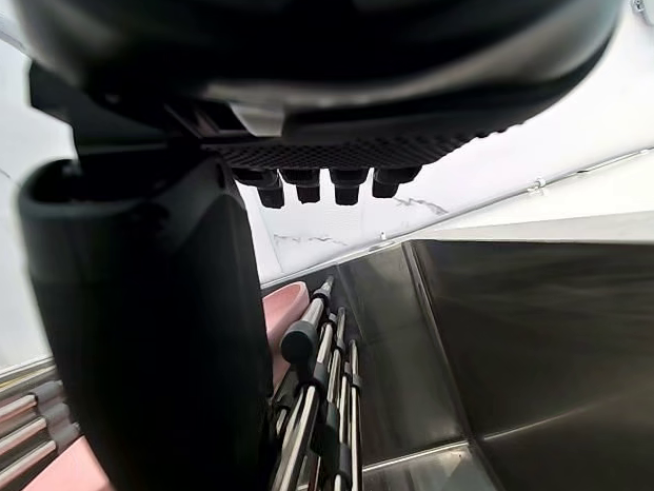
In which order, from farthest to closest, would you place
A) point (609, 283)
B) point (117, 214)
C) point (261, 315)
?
point (609, 283) > point (261, 315) > point (117, 214)

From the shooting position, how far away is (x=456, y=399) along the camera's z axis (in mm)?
326

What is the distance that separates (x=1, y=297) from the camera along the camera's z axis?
0.513 metres

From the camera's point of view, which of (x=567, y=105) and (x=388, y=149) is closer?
(x=388, y=149)

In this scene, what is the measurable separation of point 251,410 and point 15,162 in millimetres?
663

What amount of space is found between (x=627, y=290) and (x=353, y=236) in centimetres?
32.8

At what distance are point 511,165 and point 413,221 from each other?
150mm

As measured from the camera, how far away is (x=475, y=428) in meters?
0.323

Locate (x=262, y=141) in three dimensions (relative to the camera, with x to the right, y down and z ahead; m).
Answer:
(-0.013, -0.020, 0.063)

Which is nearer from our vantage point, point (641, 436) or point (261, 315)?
point (261, 315)

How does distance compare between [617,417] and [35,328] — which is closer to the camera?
[617,417]

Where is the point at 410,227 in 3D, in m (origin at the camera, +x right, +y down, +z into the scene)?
(0.119, -0.026, 0.460)

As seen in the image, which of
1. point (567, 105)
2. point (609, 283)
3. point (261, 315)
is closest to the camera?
point (261, 315)

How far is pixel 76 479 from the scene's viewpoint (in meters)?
0.092

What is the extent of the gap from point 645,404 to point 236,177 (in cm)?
25.3

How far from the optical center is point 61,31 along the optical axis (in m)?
0.045

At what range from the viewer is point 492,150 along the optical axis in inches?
17.29

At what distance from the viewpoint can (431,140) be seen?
0.065 meters

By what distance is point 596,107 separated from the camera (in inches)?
16.65

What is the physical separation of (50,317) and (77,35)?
41 mm

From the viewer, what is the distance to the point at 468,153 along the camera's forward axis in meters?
0.443

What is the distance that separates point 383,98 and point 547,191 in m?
0.468

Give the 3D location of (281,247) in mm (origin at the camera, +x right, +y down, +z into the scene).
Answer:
(-70, 3, 480)
